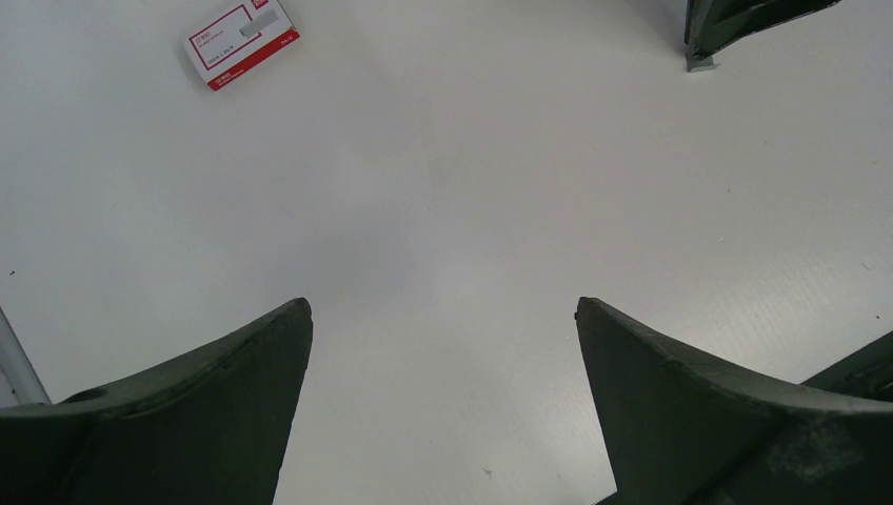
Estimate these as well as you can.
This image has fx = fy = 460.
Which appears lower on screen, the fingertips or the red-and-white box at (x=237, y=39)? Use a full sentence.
The fingertips are lower in the picture.
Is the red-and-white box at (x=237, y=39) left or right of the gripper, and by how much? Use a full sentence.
To be in line with the red-and-white box at (x=237, y=39), the fingertips should slide 0.135 meters left.
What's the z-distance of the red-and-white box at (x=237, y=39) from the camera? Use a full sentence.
The distance from the camera to the red-and-white box at (x=237, y=39) is 0.292 meters.
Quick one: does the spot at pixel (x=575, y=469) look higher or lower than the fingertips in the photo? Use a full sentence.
In the photo, the spot at pixel (x=575, y=469) appears lower than the fingertips.
